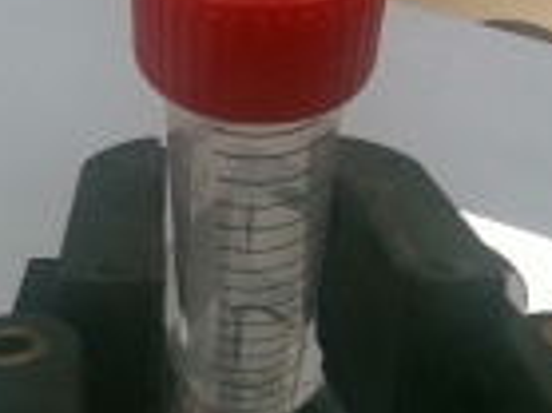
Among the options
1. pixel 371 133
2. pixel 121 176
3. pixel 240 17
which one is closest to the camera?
pixel 240 17

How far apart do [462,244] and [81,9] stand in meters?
0.226

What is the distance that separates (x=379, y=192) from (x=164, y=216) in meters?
0.021

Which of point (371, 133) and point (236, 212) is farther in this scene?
point (371, 133)

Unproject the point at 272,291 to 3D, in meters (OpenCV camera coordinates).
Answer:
(-0.001, 0.009, 0.087)

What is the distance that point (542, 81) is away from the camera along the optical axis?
11.18 inches

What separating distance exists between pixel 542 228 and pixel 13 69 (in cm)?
15.9

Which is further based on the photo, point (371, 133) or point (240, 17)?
point (371, 133)

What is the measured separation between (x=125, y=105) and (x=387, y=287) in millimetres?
186

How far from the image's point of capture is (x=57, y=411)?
0.201ft

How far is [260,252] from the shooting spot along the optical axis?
0.081 m

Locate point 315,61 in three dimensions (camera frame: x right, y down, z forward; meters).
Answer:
(0.003, -0.010, 0.062)

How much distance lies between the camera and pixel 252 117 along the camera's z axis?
65mm

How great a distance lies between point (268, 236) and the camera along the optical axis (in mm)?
79

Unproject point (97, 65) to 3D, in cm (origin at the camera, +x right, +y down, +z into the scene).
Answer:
(-5.5, -4.3, 26.3)

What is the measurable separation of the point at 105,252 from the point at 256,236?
1.4 centimetres

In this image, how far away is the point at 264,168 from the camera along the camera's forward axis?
72 mm

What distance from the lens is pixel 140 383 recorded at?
2.93 inches

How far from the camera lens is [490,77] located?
282 millimetres

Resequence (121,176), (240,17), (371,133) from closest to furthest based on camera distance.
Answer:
(240,17) < (121,176) < (371,133)

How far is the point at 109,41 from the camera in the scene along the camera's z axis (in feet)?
0.891
